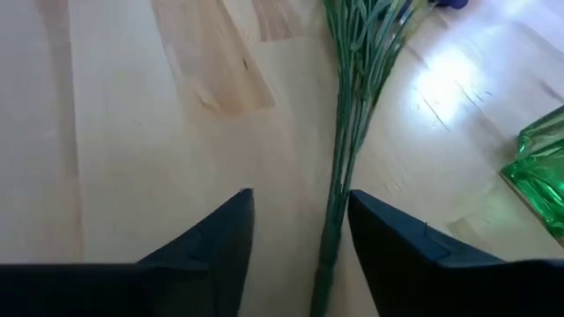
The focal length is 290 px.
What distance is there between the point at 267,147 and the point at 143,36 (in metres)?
0.090

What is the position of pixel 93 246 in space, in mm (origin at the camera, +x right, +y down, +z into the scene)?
(-60, 29, 90)

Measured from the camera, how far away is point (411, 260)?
0.066 m

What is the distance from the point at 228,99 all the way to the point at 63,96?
6.9 cm

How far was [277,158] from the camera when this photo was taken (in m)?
0.117

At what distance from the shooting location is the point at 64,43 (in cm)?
13.5

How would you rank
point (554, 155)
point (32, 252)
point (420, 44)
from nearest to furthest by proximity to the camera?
point (32, 252)
point (554, 155)
point (420, 44)

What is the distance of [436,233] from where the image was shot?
0.231 feet

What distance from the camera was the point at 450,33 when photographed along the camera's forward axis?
0.190m

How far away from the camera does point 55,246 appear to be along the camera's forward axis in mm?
89

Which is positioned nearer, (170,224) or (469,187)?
(170,224)

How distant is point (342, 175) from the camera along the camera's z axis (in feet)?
0.384

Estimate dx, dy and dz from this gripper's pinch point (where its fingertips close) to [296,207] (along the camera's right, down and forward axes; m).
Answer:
(-0.005, 0.001, -0.002)

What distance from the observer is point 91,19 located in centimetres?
14.6

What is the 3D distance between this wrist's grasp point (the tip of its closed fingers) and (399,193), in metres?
0.039

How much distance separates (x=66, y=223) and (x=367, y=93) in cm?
13.5

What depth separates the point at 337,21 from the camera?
6.57 inches

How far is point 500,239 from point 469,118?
65mm

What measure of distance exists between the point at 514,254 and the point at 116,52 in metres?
0.193

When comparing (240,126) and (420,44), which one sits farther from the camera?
(420,44)

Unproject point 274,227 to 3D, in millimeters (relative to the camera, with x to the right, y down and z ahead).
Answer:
(-2, 26, 102)

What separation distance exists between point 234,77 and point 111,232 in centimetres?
8.5

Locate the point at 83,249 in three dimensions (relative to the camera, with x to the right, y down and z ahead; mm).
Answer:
(-62, 30, 89)

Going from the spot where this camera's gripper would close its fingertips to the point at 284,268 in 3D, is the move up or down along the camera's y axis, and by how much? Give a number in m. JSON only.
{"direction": "down", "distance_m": 0.019}

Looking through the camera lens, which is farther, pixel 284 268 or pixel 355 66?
pixel 355 66

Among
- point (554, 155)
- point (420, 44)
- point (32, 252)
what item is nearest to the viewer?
point (32, 252)

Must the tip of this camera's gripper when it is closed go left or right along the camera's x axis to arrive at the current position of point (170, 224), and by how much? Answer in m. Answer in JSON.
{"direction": "left", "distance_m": 0.048}
